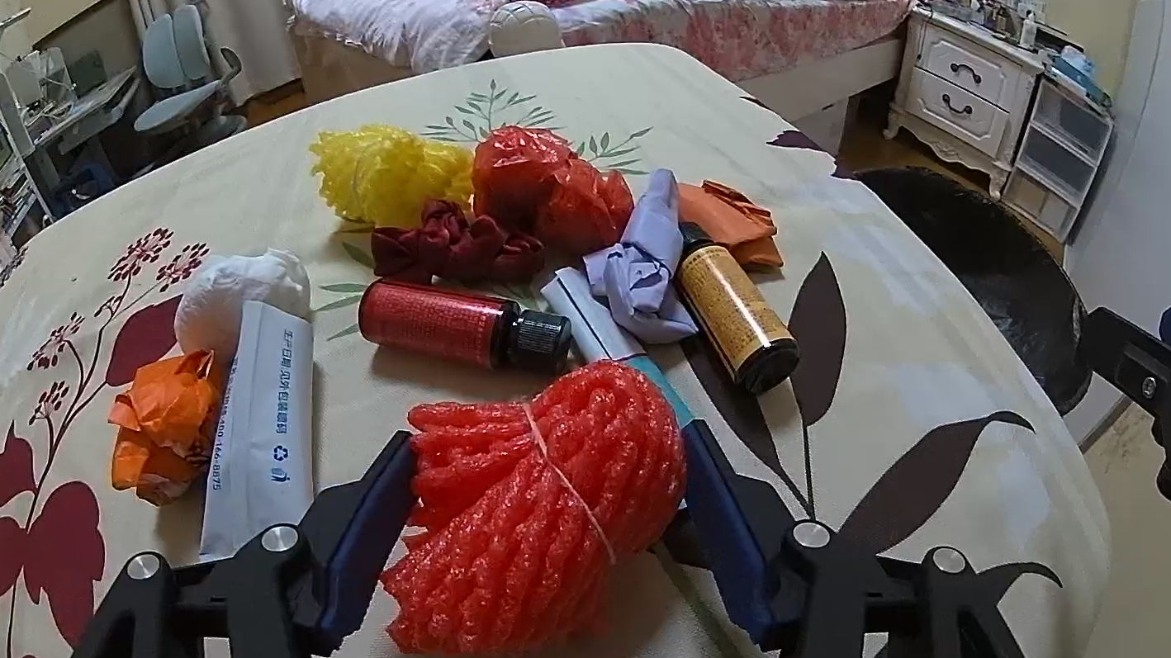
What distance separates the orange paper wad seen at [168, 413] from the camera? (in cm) 12.2
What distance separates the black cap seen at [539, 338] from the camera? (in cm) 15.7
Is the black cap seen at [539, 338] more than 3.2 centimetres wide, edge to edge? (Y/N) N
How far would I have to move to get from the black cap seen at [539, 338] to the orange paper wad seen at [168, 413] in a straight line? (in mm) 121
